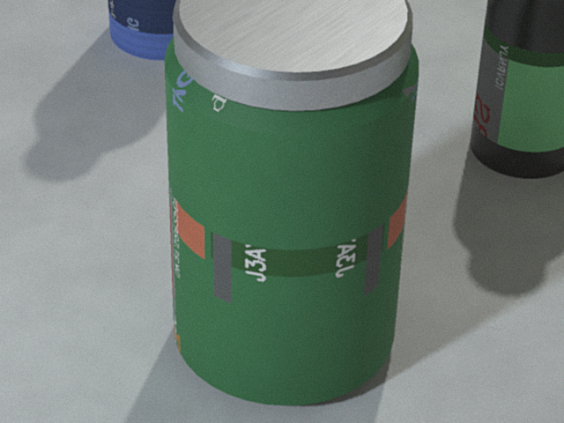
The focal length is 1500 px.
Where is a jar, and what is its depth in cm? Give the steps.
Location: (288, 190)
Endpoints: (169, 203), (406, 203)
Span in pixels = 406 - 169 = 237 px
Physical span ≈ 8.2 cm
Depth = focal length * physical span / span in pixels = 1500 * 8.2 / 237 = 51.9 cm
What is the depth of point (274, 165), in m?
0.475
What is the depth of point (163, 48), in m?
0.724
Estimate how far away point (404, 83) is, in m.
0.487
